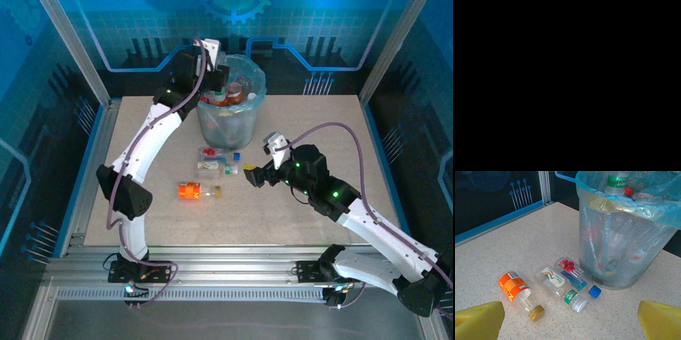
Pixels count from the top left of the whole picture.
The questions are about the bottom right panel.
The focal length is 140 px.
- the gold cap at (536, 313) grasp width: 4 cm
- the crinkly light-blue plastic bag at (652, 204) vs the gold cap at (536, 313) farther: The gold cap
